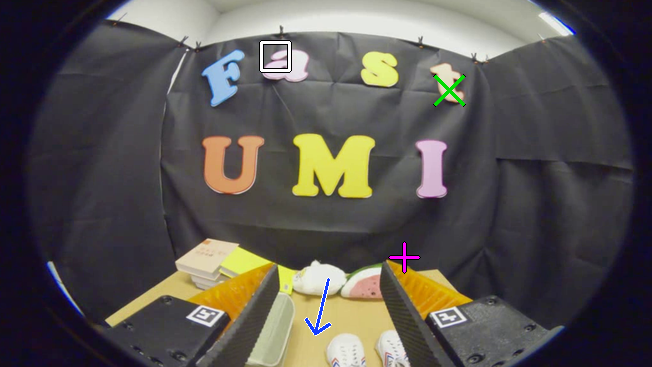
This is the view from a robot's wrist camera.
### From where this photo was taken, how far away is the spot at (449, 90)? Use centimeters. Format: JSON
{"estimate_cm": 65.0}

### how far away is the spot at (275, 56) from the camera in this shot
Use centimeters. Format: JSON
{"estimate_cm": 69.8}

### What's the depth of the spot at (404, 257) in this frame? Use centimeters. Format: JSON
{"estimate_cm": 79.6}

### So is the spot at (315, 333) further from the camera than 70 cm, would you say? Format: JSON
{"estimate": false}

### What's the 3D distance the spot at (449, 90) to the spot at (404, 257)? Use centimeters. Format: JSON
{"estimate_cm": 84.5}

